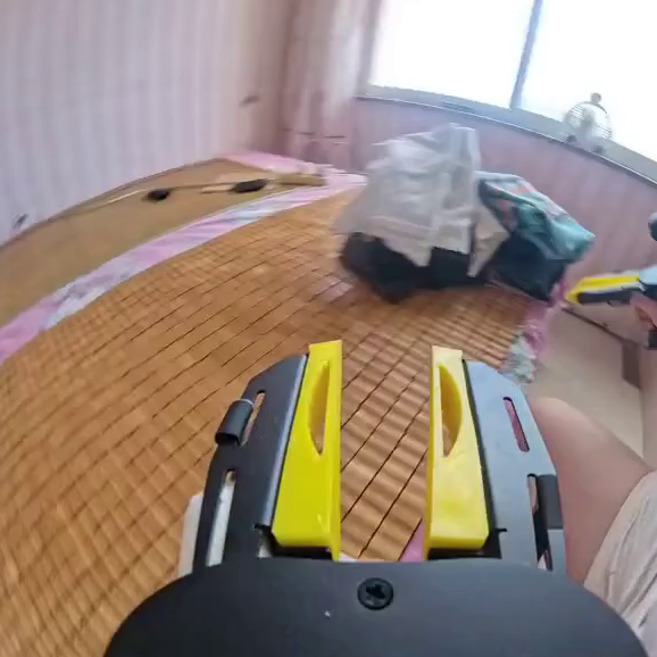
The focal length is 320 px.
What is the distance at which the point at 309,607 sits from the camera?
4.2 centimetres

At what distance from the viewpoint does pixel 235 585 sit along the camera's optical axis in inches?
1.81

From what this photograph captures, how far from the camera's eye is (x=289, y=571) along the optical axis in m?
0.048

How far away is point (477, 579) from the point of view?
41 millimetres

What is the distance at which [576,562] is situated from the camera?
189 millimetres

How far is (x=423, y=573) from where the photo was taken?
0.146ft

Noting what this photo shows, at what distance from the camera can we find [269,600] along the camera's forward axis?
0.142 feet

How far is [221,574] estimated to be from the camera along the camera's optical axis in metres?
0.048

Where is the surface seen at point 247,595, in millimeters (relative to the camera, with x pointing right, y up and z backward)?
(-17, -46, -44)

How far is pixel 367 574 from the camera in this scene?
0.046 meters
